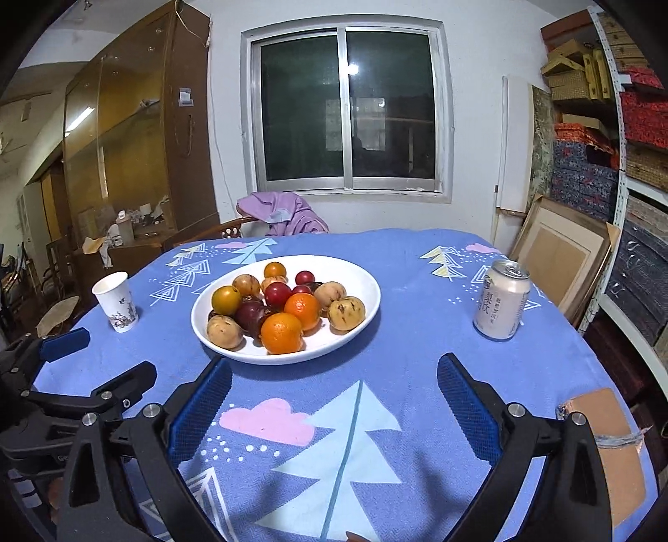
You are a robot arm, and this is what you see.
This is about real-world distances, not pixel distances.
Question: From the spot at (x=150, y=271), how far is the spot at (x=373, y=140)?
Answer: ~130.7 centimeters

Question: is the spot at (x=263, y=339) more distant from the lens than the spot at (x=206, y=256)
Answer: no

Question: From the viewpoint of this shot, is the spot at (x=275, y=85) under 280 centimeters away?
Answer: yes

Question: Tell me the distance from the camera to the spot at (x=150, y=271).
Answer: ~51.5 centimeters

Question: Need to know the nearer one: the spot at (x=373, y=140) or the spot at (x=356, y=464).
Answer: the spot at (x=356, y=464)

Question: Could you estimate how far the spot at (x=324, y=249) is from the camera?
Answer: ~55.5 centimeters

